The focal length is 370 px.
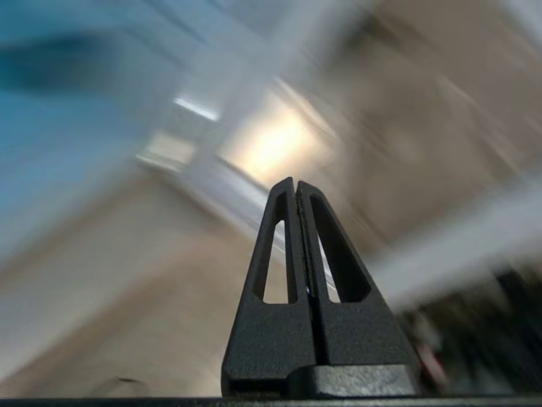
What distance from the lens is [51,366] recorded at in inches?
14.02

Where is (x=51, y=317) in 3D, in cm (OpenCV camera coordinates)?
(-22.5, 11.7, 36.7)

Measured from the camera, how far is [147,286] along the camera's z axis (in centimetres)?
44.8

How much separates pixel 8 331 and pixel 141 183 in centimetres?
23.2

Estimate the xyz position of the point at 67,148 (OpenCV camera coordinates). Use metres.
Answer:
(-0.235, -0.063, 0.415)

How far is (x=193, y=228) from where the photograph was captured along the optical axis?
0.529 meters

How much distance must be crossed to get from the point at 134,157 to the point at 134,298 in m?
0.175

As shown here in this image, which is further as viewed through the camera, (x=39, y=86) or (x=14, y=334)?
(x=39, y=86)

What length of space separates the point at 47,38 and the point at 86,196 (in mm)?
179

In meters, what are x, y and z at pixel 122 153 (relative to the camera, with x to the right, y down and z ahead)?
(-0.188, -0.063, 0.457)

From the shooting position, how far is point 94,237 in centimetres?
43.3

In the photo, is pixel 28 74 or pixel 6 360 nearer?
pixel 6 360

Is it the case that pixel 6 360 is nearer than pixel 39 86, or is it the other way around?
pixel 6 360

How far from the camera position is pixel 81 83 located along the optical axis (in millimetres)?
444

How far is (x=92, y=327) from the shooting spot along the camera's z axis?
0.392m

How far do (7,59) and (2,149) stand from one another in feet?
0.345

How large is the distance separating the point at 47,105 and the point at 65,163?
7.9 cm

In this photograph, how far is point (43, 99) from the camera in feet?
1.363

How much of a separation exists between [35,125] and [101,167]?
0.271 ft

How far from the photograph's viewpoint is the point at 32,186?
1.218 feet

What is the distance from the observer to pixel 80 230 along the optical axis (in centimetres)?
42.6
